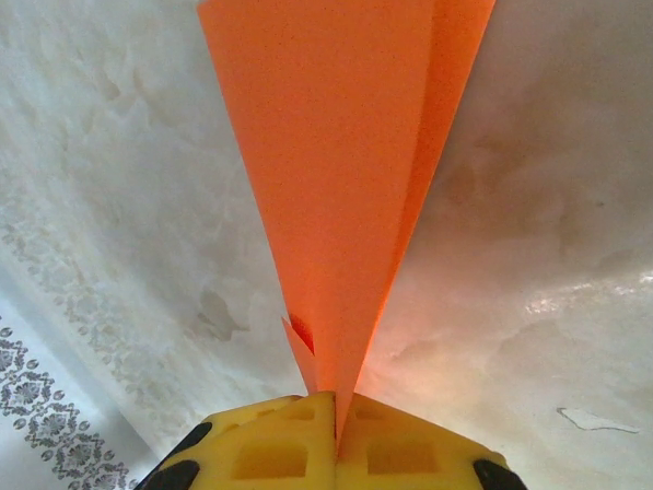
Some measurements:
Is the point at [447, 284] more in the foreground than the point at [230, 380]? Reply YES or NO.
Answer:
YES
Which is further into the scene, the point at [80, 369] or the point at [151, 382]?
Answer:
The point at [80, 369]
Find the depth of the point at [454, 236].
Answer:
~101 millimeters
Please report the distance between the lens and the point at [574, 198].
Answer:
~79 millimeters
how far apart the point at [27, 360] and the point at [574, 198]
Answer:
~754 millimeters
